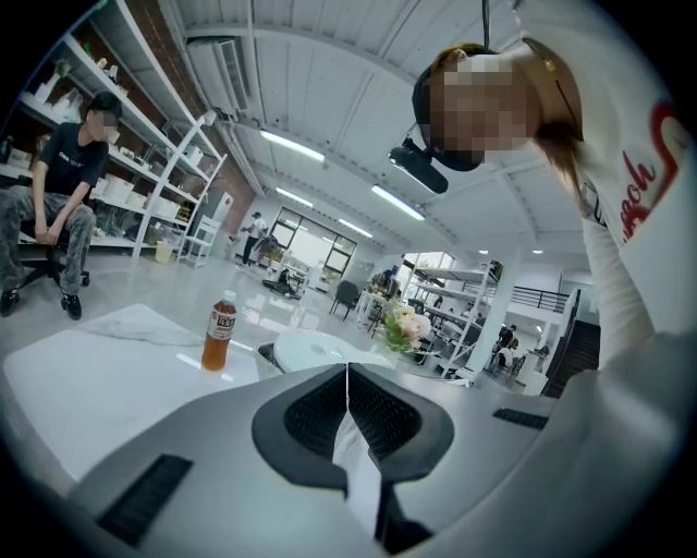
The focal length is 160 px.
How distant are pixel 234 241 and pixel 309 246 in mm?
2318

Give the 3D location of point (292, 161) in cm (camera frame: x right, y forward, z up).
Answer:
(-133.1, 331.2, 282.5)

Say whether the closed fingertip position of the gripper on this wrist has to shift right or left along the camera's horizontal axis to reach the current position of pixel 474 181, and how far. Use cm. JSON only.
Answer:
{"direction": "right", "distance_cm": 183.0}

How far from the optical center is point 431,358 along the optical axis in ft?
7.978

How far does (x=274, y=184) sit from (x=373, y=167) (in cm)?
340.4

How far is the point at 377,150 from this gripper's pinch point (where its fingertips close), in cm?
305.6

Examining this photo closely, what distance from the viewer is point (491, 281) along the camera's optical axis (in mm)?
2425

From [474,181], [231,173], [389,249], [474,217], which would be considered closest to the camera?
[474,181]

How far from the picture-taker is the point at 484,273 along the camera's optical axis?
231.9 cm

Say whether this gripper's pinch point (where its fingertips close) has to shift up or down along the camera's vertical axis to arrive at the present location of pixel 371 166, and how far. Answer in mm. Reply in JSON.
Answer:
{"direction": "up", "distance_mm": 2149}

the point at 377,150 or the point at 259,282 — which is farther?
the point at 259,282

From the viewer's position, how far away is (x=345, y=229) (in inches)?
192.74

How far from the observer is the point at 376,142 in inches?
81.30

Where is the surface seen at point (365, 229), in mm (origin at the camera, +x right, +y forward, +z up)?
(526, 4952, 1580)

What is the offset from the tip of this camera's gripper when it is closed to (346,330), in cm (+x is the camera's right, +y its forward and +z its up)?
(-3.5, 275.3, -84.9)

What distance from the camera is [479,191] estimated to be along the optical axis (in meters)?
2.003

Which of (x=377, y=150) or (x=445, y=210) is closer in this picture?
(x=377, y=150)

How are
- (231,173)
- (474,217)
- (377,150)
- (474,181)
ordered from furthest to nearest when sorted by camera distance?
(231,173) > (474,217) > (377,150) > (474,181)

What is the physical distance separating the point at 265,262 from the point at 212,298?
3488 millimetres

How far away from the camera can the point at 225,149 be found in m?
2.637

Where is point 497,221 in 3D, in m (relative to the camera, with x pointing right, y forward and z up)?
(2.791, 2.368, 1.101)

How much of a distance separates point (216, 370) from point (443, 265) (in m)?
5.905

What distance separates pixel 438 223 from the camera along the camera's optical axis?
135.66 inches

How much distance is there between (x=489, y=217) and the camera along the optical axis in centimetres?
240.0

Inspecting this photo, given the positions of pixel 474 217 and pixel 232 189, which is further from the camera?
pixel 232 189

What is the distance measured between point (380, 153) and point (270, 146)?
253.4cm

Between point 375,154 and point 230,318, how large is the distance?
9.979 feet
